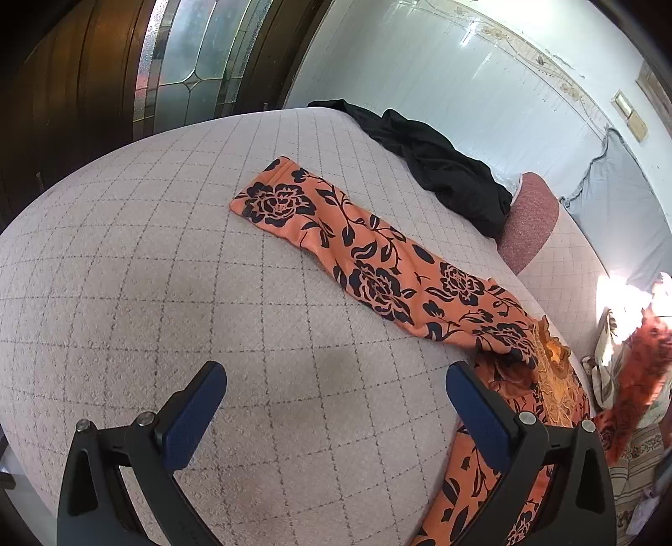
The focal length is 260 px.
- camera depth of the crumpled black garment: 17.3 inches.
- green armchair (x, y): Not in frame.
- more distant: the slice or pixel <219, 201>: Not in this picture.
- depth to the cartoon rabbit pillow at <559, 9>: Can't see any cartoon rabbit pillow.
